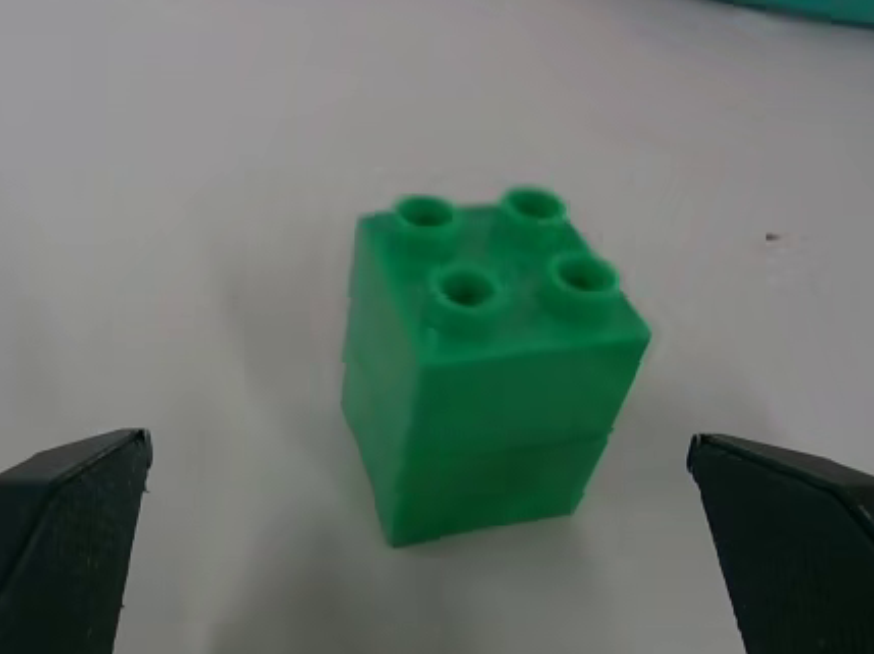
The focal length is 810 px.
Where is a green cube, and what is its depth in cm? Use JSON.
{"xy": [489, 365], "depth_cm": 10.4}
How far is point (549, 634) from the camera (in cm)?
11.8
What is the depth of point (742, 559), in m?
0.090
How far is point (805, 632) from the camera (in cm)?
7.7
